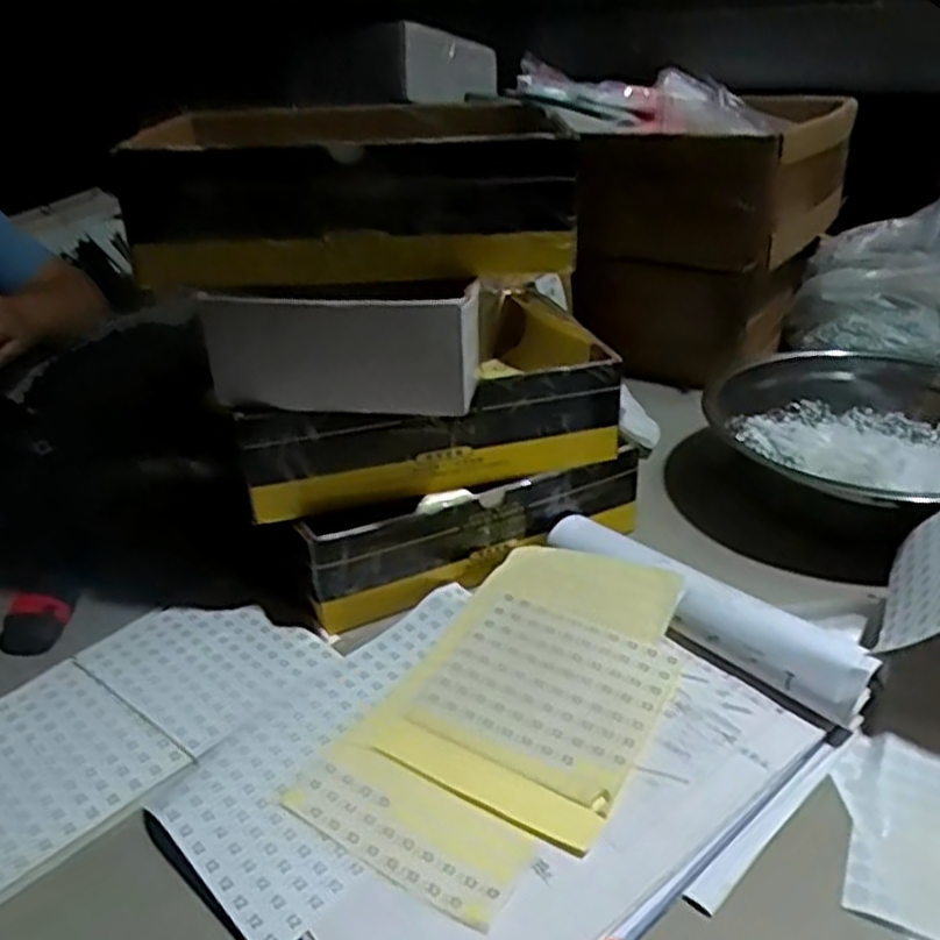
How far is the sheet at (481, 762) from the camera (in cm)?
46.3
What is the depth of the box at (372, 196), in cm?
53.2
